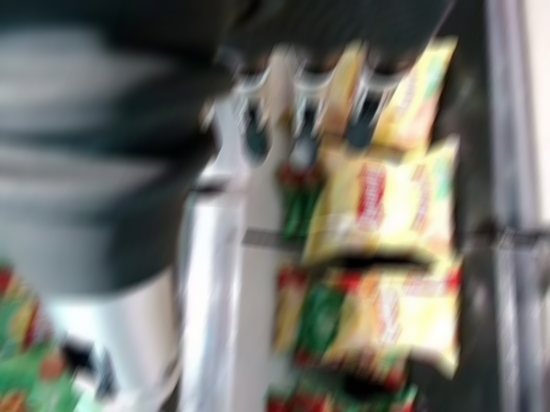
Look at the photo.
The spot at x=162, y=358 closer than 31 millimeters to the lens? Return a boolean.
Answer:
false
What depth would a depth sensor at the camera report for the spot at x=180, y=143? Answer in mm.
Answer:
58 millimeters
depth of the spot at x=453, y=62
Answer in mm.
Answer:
559 millimeters
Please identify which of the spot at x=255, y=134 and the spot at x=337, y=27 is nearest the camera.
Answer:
the spot at x=337, y=27
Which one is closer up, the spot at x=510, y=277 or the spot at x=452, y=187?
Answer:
the spot at x=510, y=277
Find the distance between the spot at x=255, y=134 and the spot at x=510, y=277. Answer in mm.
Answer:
421 millimeters
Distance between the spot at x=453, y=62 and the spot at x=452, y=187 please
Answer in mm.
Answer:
198 millimeters
